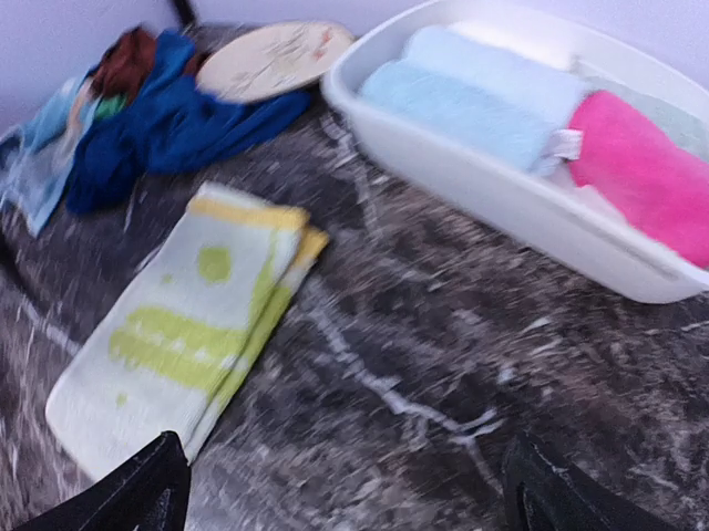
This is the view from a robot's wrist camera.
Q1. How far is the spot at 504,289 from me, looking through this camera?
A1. Approximately 9.8 in.

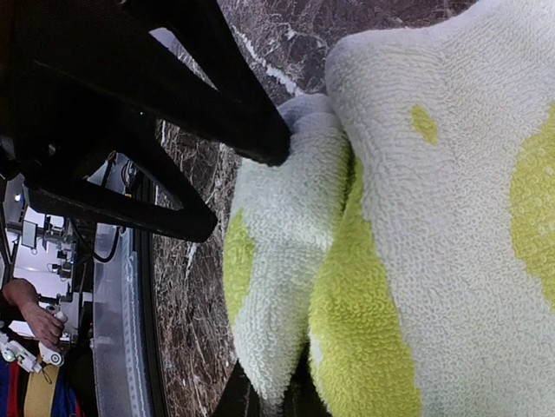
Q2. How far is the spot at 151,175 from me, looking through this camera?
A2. Approximately 4.9 in.

